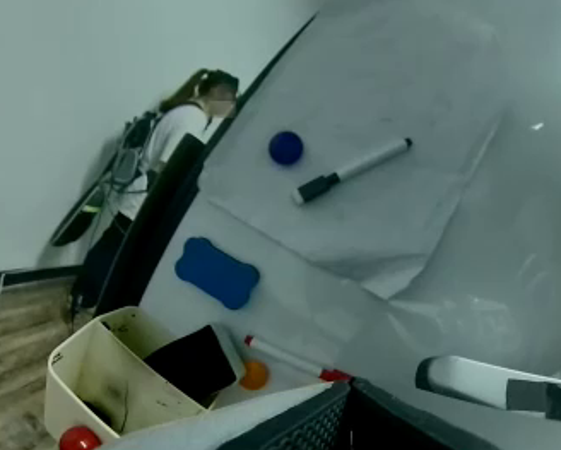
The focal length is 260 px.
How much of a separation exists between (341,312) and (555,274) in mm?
237

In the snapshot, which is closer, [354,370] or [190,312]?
[354,370]

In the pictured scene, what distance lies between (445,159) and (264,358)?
248 mm

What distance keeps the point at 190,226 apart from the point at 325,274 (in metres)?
0.132

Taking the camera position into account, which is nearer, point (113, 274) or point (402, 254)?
point (402, 254)

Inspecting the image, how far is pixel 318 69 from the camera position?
226mm

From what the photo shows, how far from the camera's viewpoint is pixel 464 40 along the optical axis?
0.190 meters

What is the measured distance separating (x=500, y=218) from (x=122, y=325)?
0.379m

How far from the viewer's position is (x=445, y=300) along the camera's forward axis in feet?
0.644

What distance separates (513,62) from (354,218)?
267mm

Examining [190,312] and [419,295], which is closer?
[419,295]

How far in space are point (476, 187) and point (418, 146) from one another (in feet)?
0.227

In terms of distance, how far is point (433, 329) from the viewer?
19.6 cm

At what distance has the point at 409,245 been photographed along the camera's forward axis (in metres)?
0.197

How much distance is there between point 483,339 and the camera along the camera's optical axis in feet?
0.607

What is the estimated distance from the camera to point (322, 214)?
0.220 m

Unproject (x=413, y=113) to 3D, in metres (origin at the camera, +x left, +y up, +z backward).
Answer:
(-0.116, 0.106, -0.209)

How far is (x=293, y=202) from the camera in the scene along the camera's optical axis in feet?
0.739

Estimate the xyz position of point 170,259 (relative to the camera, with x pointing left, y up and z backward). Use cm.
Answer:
(10.6, -3.1, -24.5)

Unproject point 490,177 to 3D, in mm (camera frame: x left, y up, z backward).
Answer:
(-196, 52, -196)

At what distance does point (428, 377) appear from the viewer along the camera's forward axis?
0.115 m
